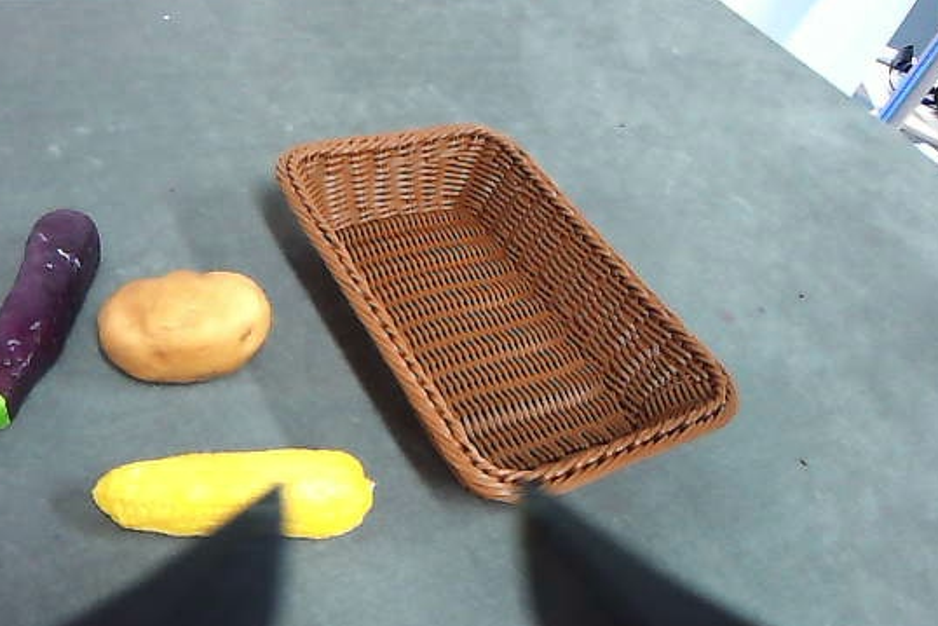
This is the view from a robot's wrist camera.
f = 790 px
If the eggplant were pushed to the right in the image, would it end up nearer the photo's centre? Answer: Yes.
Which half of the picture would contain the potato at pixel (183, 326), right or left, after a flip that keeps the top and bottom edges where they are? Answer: Right.
